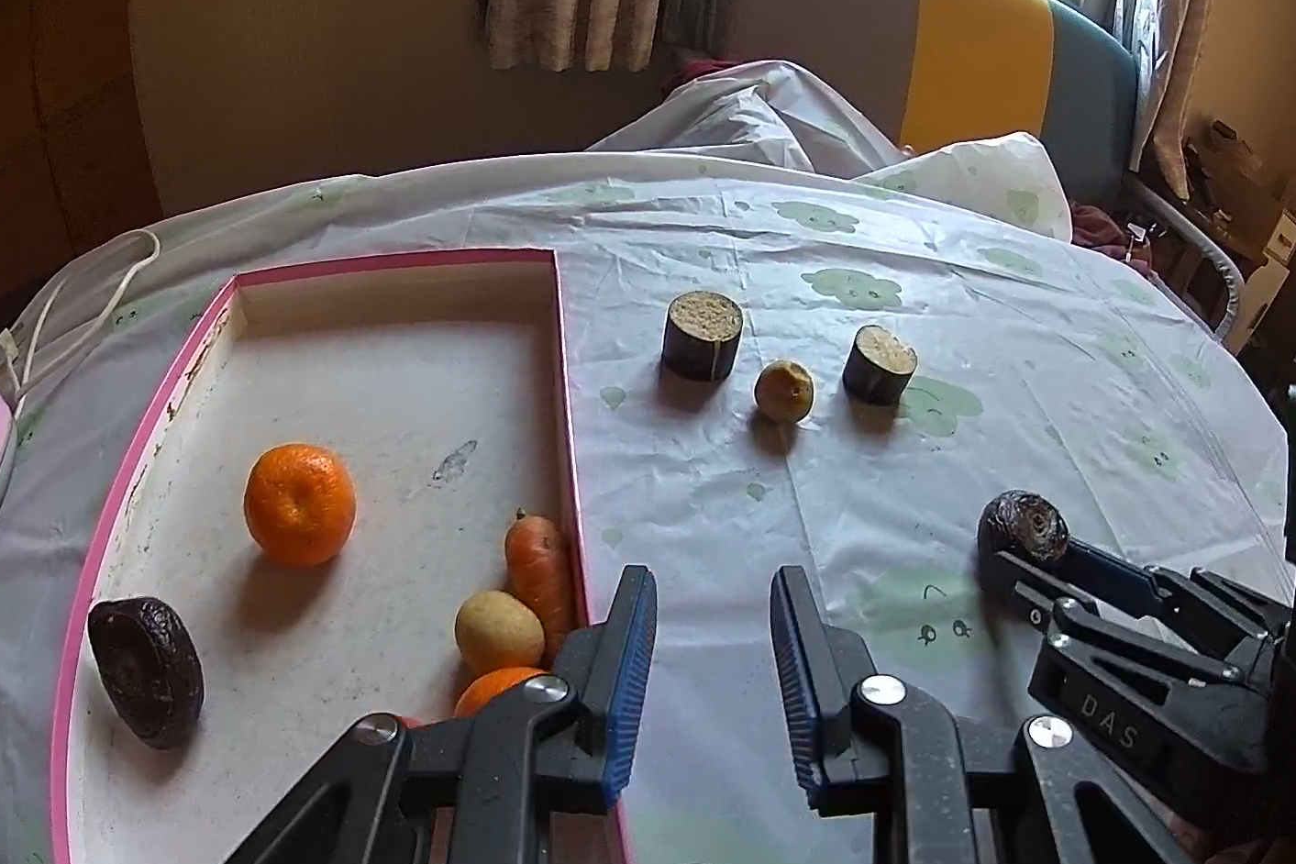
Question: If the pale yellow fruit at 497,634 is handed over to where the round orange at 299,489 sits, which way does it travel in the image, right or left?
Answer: left

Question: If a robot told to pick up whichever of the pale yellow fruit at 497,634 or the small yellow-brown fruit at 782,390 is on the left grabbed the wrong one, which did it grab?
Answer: the small yellow-brown fruit

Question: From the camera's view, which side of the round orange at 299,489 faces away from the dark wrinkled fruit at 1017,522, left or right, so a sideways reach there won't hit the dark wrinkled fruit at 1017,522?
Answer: left

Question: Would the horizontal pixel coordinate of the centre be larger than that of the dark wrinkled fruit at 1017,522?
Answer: no

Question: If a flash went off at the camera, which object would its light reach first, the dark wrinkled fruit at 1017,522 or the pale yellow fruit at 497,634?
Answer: the pale yellow fruit

